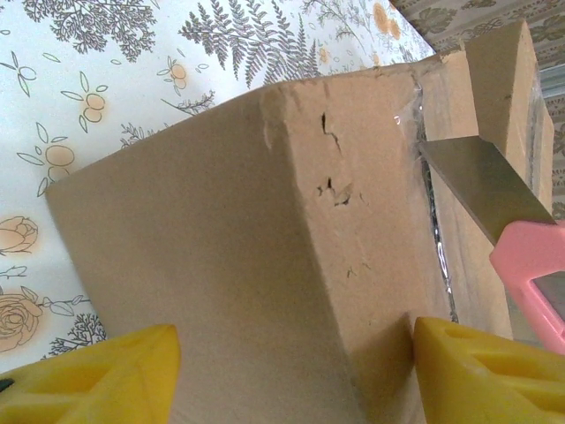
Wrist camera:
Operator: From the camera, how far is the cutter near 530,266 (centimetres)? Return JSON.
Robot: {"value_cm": 9.7}
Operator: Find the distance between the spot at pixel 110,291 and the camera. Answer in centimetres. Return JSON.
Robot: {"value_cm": 15.0}
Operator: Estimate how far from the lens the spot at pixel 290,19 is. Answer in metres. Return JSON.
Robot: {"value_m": 0.321}
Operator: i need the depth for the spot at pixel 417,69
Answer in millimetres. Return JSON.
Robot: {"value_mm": 103}
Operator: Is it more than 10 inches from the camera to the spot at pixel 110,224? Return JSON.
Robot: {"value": false}
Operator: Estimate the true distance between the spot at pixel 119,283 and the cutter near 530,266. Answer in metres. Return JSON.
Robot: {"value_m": 0.145}
